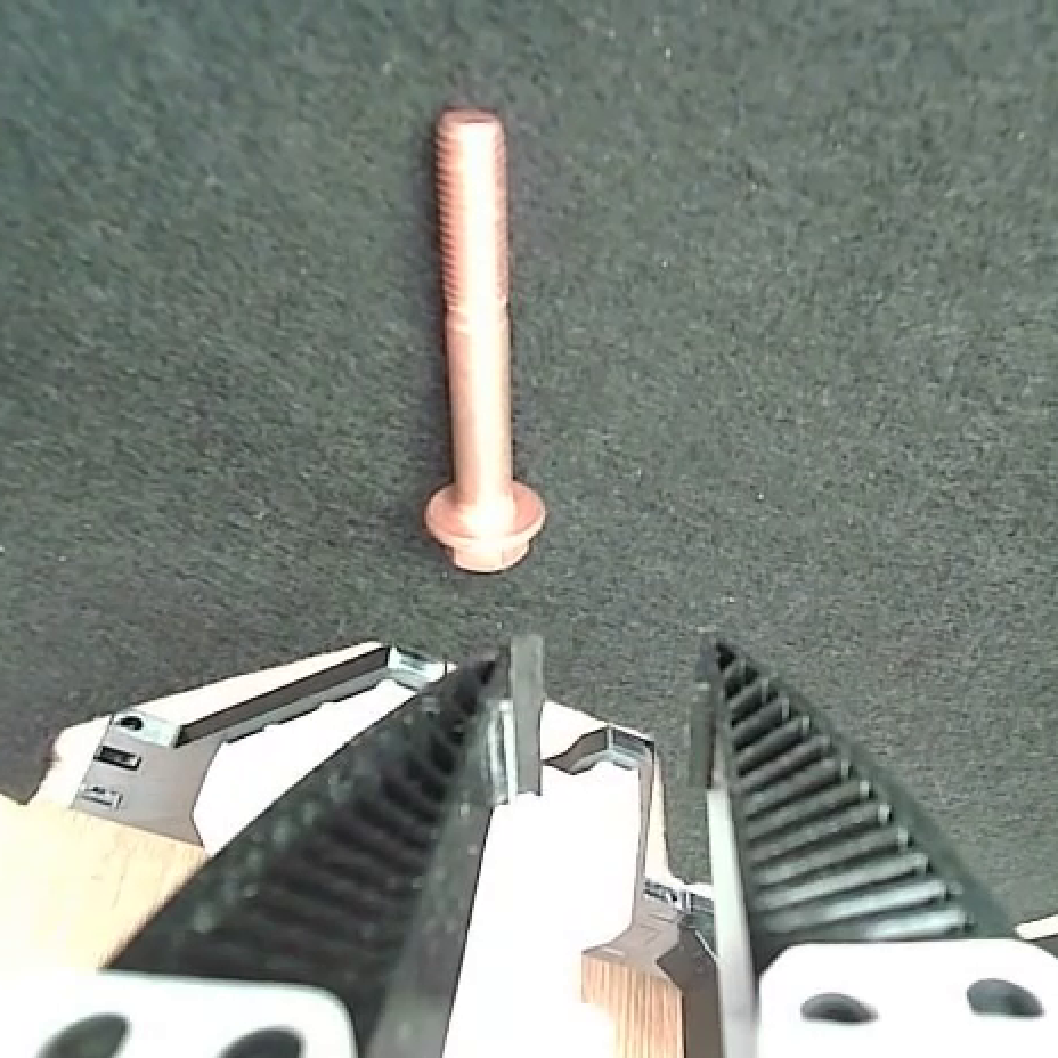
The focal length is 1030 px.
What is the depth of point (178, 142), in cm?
15.0
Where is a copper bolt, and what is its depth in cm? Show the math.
Location: (475, 343)
Edges: (485, 112), (485, 573)
Span in the image = 573 − 112 = 461 px
Actual span ≈ 7.5 cm
Depth = focal length × actual span ÷ span in the image = 1030 × 7.5 ÷ 461 = 16.8 cm
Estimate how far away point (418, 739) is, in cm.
11.2
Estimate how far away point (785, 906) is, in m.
0.088
